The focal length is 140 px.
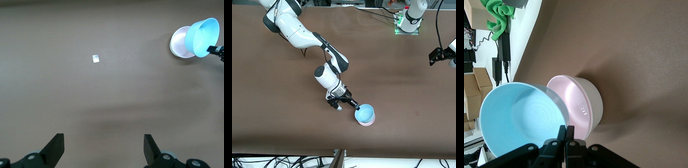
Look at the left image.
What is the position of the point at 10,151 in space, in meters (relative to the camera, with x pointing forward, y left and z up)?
(0.617, 0.467, -0.303)

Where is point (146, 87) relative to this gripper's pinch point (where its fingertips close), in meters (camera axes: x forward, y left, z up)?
(0.411, -0.150, 0.055)

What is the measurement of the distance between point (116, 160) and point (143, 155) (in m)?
0.120

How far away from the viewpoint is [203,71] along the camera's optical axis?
56.3 cm

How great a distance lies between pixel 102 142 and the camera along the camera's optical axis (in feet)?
1.966

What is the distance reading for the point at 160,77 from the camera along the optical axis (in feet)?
1.873

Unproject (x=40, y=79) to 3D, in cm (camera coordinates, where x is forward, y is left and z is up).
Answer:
(58.9, 31.6, 2.6)

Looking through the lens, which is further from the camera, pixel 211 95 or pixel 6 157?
pixel 6 157

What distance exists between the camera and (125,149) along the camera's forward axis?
23.52 inches

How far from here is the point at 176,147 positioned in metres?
0.588

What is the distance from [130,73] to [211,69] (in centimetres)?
34.0

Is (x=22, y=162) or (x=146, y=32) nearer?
(x=22, y=162)

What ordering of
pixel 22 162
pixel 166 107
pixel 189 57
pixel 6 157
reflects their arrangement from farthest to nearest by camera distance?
pixel 6 157 > pixel 166 107 > pixel 189 57 > pixel 22 162

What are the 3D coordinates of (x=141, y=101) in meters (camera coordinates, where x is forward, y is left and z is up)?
(0.580, -0.122, -0.069)

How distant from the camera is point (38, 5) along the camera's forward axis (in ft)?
1.862

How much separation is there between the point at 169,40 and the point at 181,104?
0.273 meters

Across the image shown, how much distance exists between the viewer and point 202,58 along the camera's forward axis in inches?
22.02

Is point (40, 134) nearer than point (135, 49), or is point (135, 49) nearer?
point (135, 49)

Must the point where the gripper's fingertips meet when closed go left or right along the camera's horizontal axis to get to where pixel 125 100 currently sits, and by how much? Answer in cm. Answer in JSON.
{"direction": "right", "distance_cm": 6.5}

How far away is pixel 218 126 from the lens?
22.71 inches

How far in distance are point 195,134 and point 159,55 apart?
0.375 meters

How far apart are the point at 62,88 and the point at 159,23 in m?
0.492

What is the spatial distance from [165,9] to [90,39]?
331mm

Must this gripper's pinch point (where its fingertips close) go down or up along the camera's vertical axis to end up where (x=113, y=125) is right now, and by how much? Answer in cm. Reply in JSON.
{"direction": "down", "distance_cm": 11.1}

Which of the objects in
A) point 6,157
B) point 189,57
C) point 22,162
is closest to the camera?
point 22,162

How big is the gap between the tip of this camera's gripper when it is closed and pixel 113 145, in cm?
47.9

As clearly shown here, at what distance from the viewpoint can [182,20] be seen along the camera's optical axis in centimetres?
55.1
